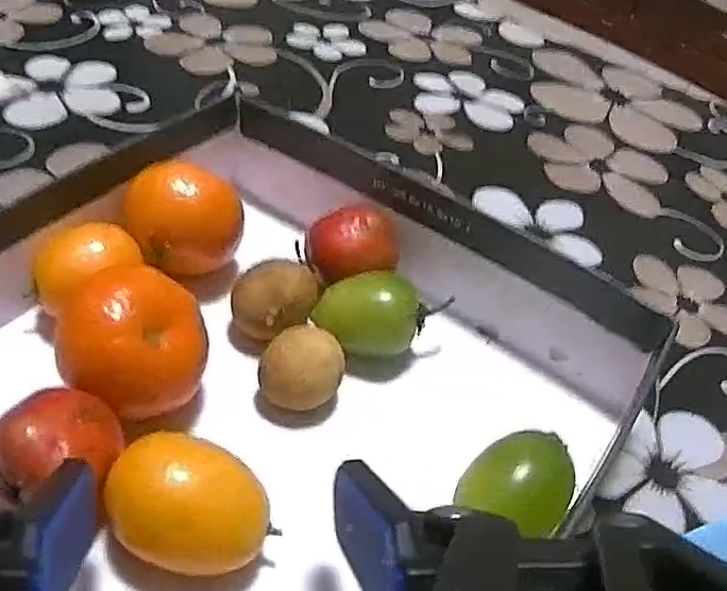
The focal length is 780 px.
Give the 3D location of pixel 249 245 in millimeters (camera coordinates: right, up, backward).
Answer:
(-40, 18, -276)

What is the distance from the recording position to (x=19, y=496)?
0.550 ft

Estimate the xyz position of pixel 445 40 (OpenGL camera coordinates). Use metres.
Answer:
(0.052, 0.147, -0.446)

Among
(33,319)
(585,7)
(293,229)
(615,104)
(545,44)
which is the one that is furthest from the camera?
(585,7)

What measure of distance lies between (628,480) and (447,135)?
0.631 feet

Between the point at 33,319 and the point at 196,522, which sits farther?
the point at 33,319

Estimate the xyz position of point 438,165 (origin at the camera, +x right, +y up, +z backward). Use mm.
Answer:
(34, 57, -344)

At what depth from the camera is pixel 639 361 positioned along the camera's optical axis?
9.43 inches

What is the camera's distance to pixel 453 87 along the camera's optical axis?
40.4 centimetres

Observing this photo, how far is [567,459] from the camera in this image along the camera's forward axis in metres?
0.196

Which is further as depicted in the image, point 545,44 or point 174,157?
point 545,44

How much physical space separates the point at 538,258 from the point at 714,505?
0.097 metres

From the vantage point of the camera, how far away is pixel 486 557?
8.6 centimetres

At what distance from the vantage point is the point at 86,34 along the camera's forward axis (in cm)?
39.5

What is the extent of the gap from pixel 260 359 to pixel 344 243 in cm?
4.8

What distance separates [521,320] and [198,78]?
0.210m

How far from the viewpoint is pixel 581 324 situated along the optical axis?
0.807 feet

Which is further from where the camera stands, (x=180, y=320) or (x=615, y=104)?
(x=615, y=104)

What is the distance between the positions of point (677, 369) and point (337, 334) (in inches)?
5.05

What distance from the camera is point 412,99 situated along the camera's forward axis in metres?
0.386

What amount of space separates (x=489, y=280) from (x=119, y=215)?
0.405 ft

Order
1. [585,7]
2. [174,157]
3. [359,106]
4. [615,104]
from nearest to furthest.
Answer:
[174,157]
[359,106]
[615,104]
[585,7]

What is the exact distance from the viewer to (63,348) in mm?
196
